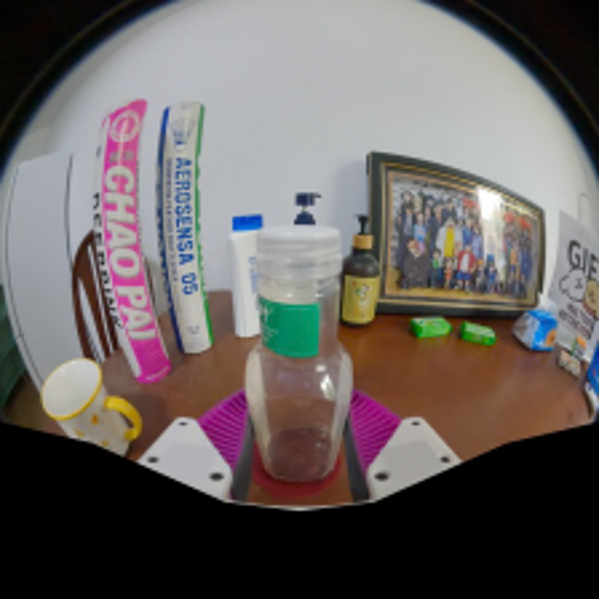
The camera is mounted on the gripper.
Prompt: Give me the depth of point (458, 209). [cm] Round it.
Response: Around 41 cm.

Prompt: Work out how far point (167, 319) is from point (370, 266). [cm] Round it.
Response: 43 cm or so.

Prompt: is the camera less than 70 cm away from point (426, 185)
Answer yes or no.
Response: yes

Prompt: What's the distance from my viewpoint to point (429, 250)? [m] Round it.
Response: Maybe 0.44 m.

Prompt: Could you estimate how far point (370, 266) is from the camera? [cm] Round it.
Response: Roughly 38 cm from the viewpoint.

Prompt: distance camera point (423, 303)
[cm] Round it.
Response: About 46 cm from the camera.

